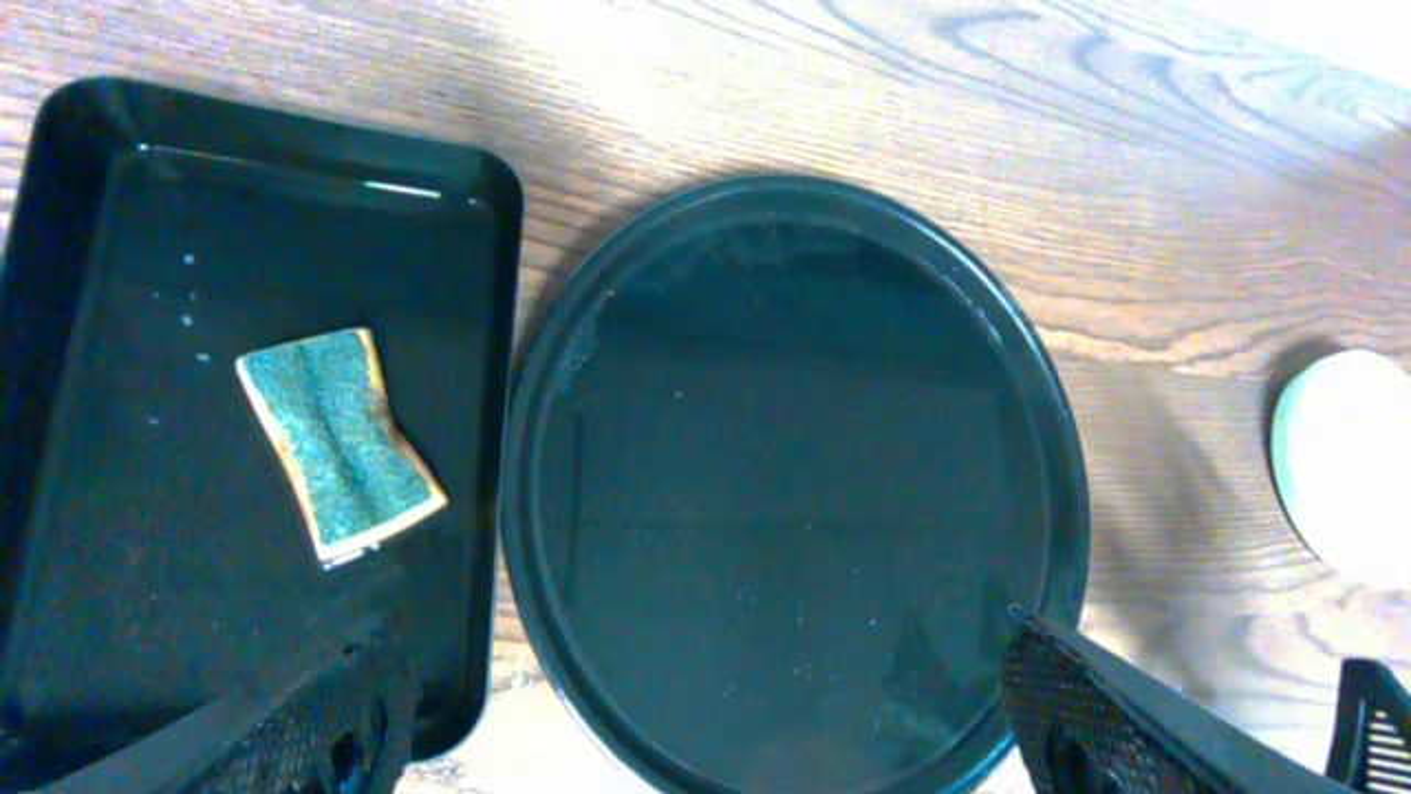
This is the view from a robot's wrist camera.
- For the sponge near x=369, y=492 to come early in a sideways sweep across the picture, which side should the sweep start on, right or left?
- Left
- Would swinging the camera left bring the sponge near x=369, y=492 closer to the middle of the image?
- Yes
